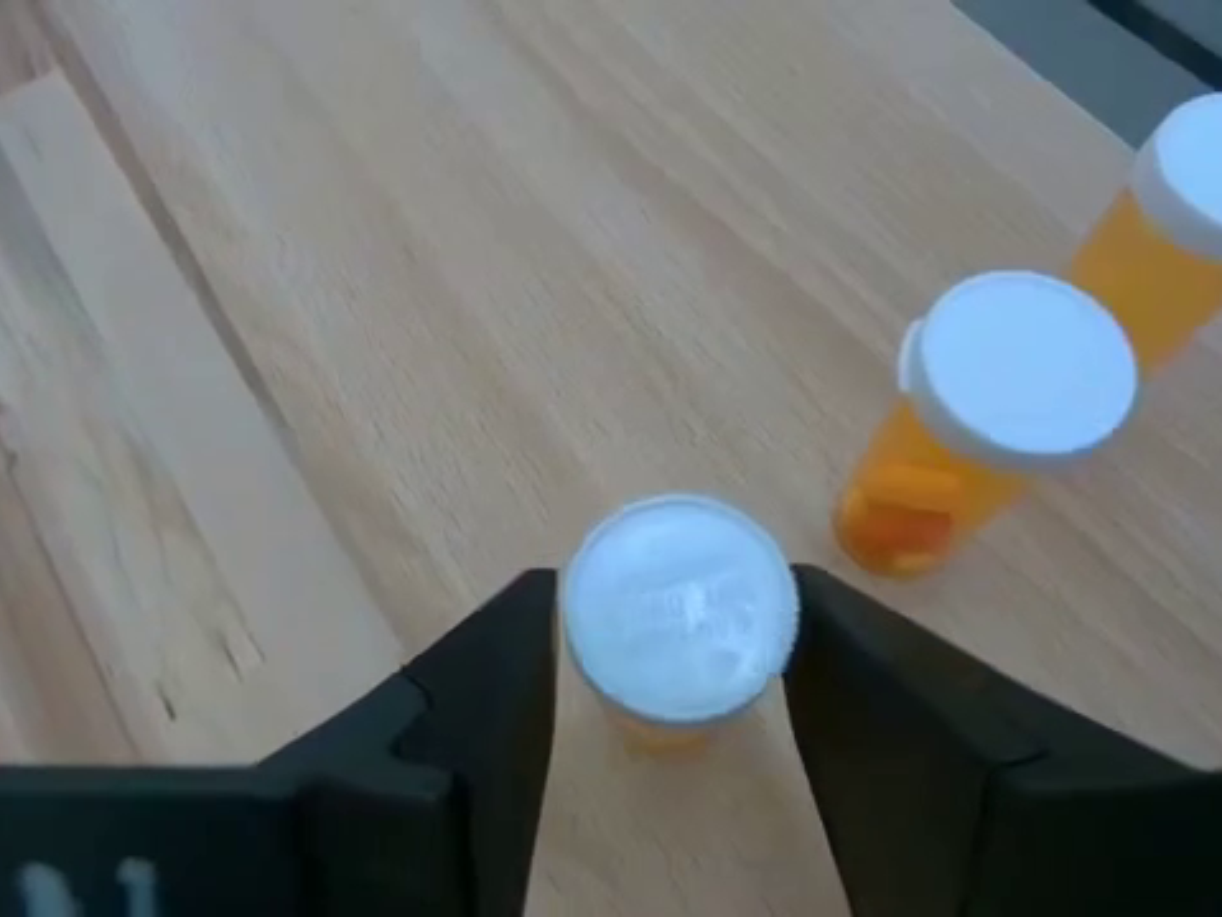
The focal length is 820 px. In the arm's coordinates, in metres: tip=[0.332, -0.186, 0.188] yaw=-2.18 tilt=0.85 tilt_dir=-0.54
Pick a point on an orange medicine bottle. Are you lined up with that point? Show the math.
Orange medicine bottle: at (1017, 352)
Where the gripper would land if lowered vertically: (673, 601)
Offset right in the image ≈ 0.041 m
Offset up in the image ≈ 0.023 m
Image right, in the arm's axes = (cos(yaw), sin(yaw)) = (cos(-2.18), sin(-2.18)) = (-0.572, -0.820)
Image up, in the arm's axes = (-sin(yaw), cos(yaw)) = (0.820, -0.572)
Move = offset right × image right + offset up × image up = 0.041 × (-0.572, -0.820) + 0.023 × (0.820, -0.572) = (-0.005, -0.047) m
Goal = tip + move = (0.332, -0.186) + (-0.005, -0.047) = (0.327, -0.233) m
Distance to move = √((-0.005)² + (-0.047)²) = 0.047 m
Lined up (within 0.02 m)? 0.047 ≥ 0.02, so no
